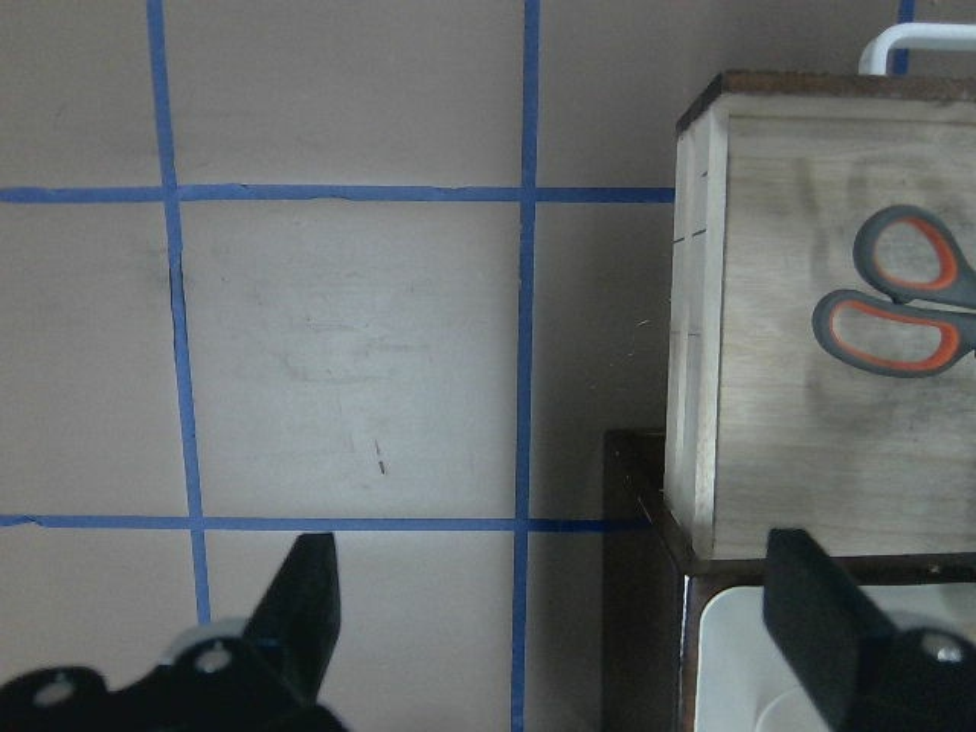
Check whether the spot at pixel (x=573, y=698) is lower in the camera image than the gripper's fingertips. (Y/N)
Y
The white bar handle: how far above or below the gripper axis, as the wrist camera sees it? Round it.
Up 15 cm
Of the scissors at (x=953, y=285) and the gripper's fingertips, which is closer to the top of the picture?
The scissors at (x=953, y=285)
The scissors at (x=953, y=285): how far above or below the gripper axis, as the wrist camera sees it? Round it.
Up 3 cm
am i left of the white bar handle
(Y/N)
Y
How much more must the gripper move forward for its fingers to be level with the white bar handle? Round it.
22 cm
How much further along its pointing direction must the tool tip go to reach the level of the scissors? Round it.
23 cm
